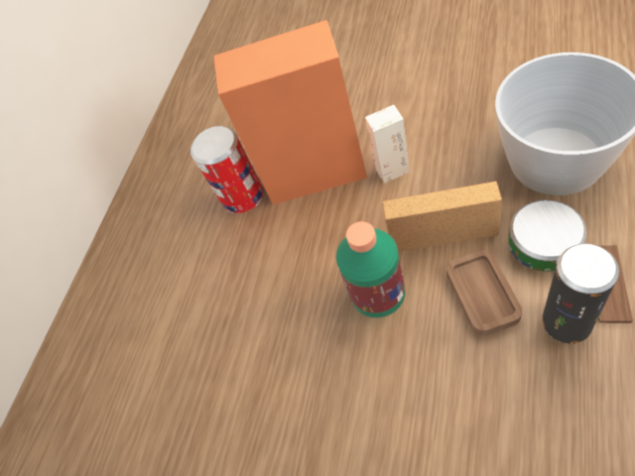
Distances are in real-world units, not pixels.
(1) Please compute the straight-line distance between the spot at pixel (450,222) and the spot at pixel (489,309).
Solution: roughly 4.4 inches
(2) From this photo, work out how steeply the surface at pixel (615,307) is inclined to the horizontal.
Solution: roughly 0 degrees
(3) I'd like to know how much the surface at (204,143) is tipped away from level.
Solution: roughly 0 degrees
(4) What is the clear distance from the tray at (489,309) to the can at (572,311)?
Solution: roughly 0.9 inches
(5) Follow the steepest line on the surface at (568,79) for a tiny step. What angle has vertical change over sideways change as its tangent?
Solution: roughly 79 degrees
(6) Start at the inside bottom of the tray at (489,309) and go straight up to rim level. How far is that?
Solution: roughly 0.3 inches
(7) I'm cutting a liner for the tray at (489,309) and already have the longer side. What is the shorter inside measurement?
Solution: roughly 1.7 inches
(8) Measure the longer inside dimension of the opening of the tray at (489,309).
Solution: roughly 3.3 inches
